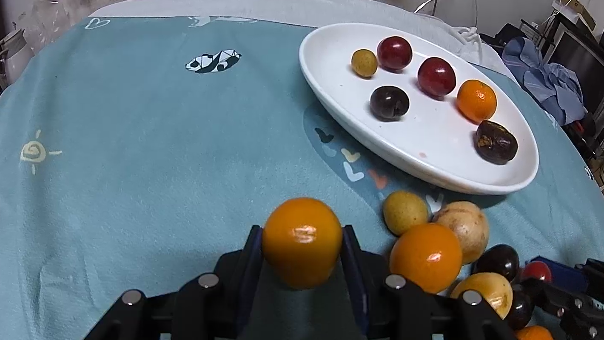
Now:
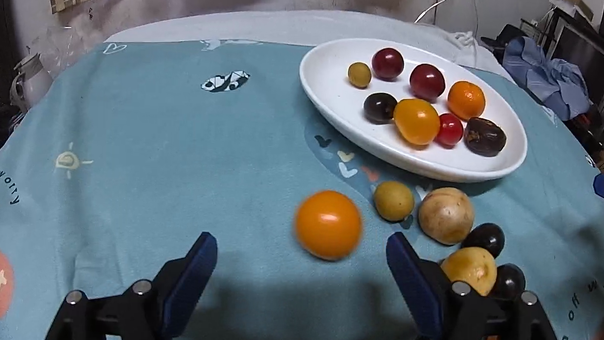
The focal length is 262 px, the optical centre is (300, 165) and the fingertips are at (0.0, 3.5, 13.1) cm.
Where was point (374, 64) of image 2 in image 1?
[380, 53]
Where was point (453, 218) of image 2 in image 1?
[470, 238]
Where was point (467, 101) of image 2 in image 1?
[479, 102]
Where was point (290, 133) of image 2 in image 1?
[287, 124]
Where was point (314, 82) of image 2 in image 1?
[314, 68]
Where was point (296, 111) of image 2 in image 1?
[293, 99]
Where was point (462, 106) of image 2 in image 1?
[473, 107]
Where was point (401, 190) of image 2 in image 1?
[415, 202]
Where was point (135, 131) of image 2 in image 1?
[110, 117]
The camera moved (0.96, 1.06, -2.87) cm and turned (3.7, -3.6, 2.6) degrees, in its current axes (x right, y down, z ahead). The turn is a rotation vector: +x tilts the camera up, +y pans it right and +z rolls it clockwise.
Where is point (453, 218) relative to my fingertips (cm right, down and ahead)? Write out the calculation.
In image 1: (470, 238)
Lens distortion: too large to triangulate
Depth by eye: about 14.1 cm
Right of the camera: about 9.6 cm
Down from the camera: about 3.3 cm
Offset = (right, down, depth) - fingertips = (9.6, 3.3, 14.1) - (0.0, 3.5, 13.1) = (9.6, -0.2, 1.0) cm
Between the fingers? no
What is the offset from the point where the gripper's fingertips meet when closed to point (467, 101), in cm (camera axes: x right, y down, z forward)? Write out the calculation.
In image 1: (479, 102)
Lens distortion: too large to triangulate
Depth by eye: about 23.3 cm
Right of the camera: about 17.9 cm
Down from the camera: about -6.9 cm
Offset = (right, down, depth) - fingertips = (17.9, -6.9, 23.3) - (0.0, 3.5, 13.1) = (17.9, -10.4, 10.2) cm
Between the fingers? no
